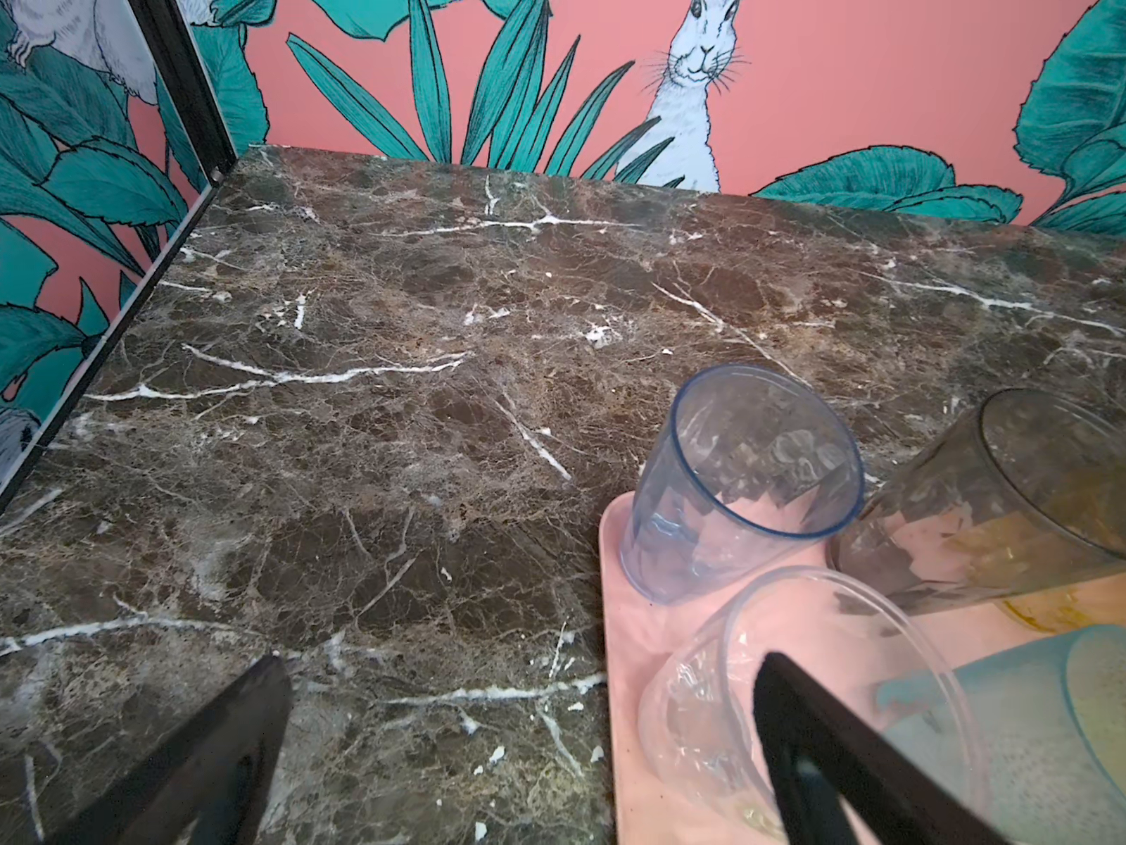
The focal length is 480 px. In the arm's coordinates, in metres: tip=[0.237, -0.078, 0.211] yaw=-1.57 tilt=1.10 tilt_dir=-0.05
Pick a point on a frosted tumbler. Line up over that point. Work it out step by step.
Frosted tumbler: at (772, 462)
Going straight down, the gripper lands at: (474, 747)
Offset right in the picture: about 0.144 m
Offset up in the picture: about 0.108 m
Picture right, in the arm's axes = (cos(yaw), sin(yaw)) = (cos(-1.57), sin(-1.57)) = (0.001, -1.000)
Picture up, in the arm's axes = (-sin(yaw), cos(yaw)) = (1.000, 0.001)
Move = offset right * picture right + offset up * picture up = 0.144 * (0.001, -1.000) + 0.108 * (1.000, 0.001) = (0.108, -0.144) m
Goal = tip + move = (0.237, -0.078) + (0.108, -0.144) = (0.345, -0.222) m
Distance to move = sqrt(0.108^2 + (-0.144)^2) = 0.180 m
Lined up to begin with (within 0.02 m)? 0.180 >= 0.02, so no
